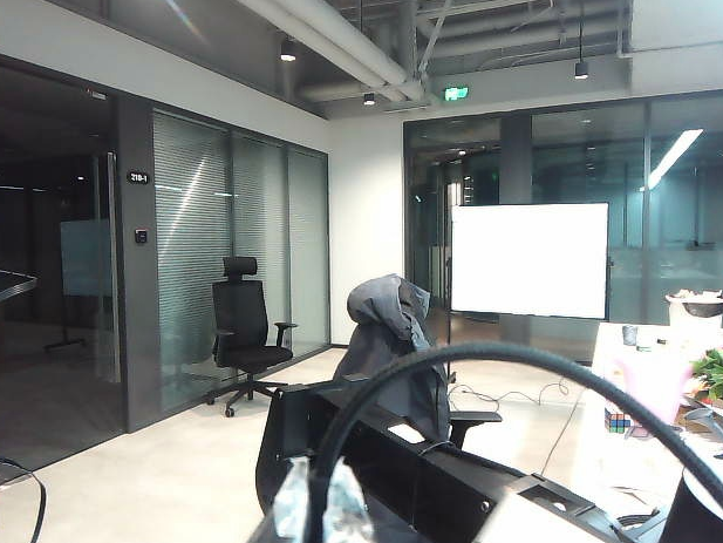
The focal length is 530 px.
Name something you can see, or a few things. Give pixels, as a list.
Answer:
- thin black cable (490, 355)

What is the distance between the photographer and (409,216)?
482.2 centimetres

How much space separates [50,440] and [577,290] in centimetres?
289.5

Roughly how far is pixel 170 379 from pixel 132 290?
625 mm

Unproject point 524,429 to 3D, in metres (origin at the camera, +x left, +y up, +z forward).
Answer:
(-0.870, -0.845, 2.852)

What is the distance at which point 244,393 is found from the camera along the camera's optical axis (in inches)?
139.27

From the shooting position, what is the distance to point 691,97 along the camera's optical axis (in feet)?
12.787

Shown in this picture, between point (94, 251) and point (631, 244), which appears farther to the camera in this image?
point (631, 244)

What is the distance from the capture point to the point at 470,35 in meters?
4.073

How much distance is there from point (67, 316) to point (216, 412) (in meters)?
1.069

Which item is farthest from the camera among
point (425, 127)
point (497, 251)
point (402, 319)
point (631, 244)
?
point (425, 127)

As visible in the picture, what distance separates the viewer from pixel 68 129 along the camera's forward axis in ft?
10.448

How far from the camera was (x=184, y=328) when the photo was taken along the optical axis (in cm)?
345.0

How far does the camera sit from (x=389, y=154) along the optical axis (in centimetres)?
481.7

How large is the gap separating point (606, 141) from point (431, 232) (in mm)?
1642

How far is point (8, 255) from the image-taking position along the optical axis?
3225 mm

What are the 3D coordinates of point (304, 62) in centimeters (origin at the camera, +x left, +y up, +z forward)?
(46.6, 169.6, 433.9)

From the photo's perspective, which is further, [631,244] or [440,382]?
[631,244]
